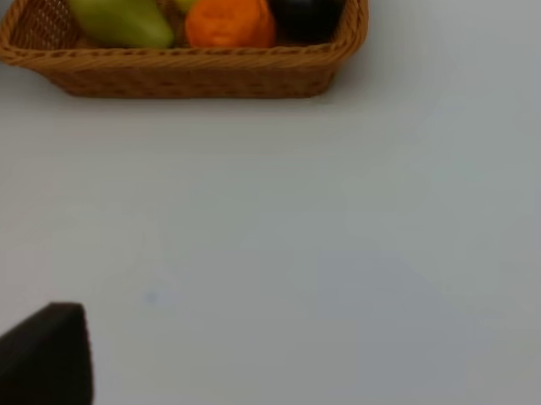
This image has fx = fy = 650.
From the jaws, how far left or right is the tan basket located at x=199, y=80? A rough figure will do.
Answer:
Something like 10 centimetres to the left.
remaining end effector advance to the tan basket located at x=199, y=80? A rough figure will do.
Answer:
Approximately 41 centimetres.
